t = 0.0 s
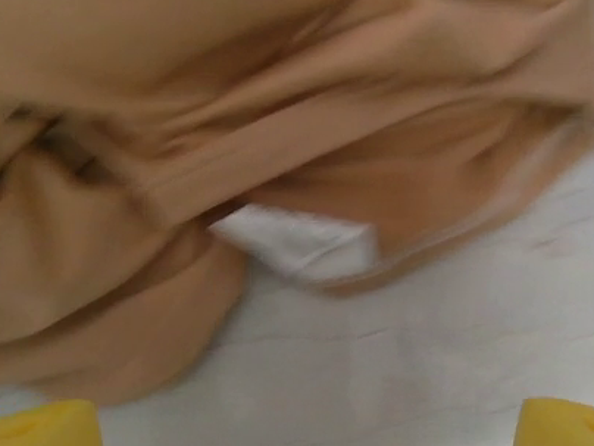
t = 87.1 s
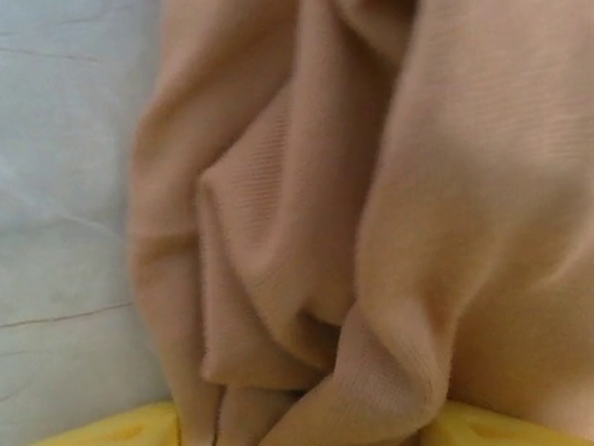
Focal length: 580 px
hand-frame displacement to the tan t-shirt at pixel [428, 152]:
right by 0.5 inches / up by 2.0 inches / back by 0.3 inches
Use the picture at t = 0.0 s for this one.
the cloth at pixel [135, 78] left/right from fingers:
left by 1.4 inches
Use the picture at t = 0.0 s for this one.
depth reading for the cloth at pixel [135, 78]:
4.7 inches
